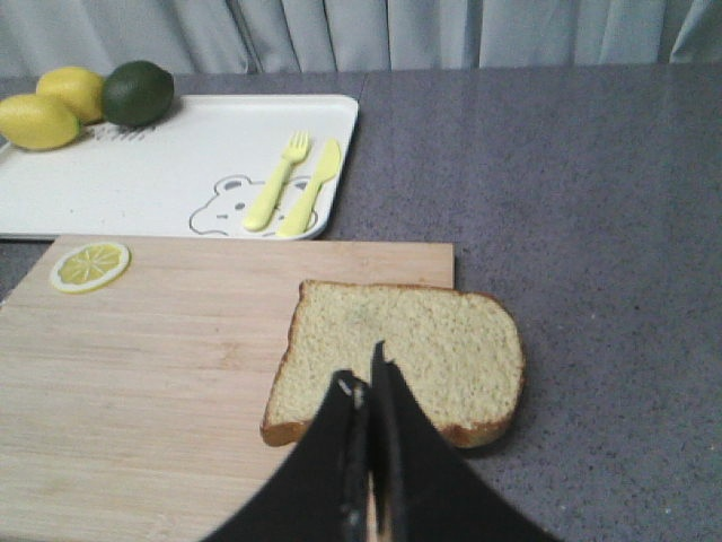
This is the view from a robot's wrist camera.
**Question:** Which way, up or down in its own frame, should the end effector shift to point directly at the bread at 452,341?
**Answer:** Down

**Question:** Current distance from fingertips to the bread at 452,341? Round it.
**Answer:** Roughly 22 cm

